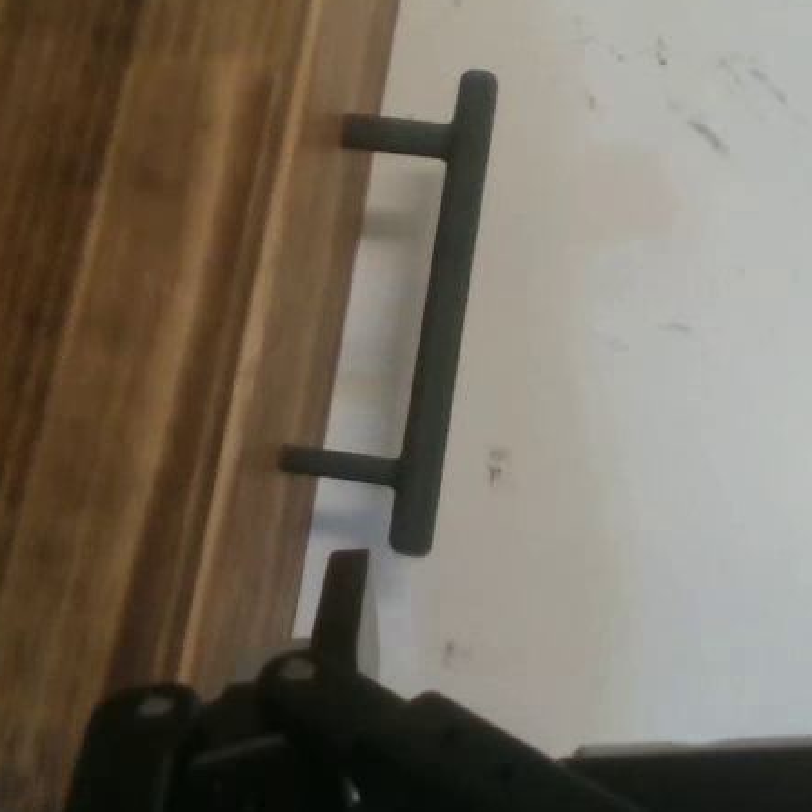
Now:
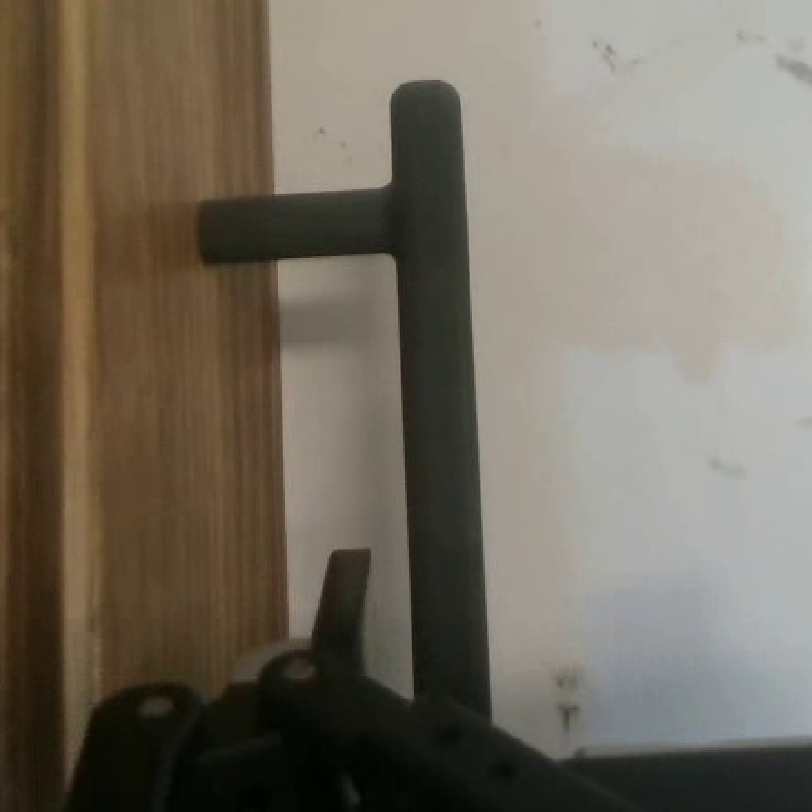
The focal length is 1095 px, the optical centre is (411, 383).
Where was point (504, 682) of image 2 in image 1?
[459, 451]
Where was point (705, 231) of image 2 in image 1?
[629, 211]
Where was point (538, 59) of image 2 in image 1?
[549, 97]
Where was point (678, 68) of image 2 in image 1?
[630, 116]
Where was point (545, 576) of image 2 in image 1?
[496, 394]
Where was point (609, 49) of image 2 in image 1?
[592, 99]
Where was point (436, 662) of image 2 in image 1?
[427, 372]
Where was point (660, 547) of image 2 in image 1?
[568, 387]
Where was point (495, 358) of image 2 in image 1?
[490, 264]
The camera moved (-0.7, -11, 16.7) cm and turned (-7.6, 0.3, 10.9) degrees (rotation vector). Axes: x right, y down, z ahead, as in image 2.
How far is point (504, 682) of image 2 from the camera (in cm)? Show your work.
Same point in image 1: (459, 451)
Lens distortion: small
With the camera's turn undone = (459, 451) rotated by (7.6, -0.3, -10.9) degrees = (452, 297)
Disparity in y = 297 - 682 = -385 px
Pixels from centre = 297 - 383 = -86 px
Depth = (focal length × move down - pixels from centre × move ahead) / disparity = (1095 × (-11) - (-86) × 16.7) / (-385) = (-12045 - (-1436.2)) / (-385) = -10608.8 / (-385) = 27.6 cm
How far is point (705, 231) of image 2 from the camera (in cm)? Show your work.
Same point in image 1: (629, 211)
Lens distortion: small
With the camera's turn undone = (629, 211) rotated by (7.6, -0.3, -10.9) degrees = (578, 20)
Disparity in y = 20 - 231 = -211 px
Pixels from centre = 20 - 383 = -363 px
Depth = (focal length × move down - pixels from centre × move ahead) / disparity = (1095 × (-11) - (-363) × 16.7) / (-211) = (-12045 - (-6062.1)) / (-211) = -5982.9 / (-211) = 28.4 cm
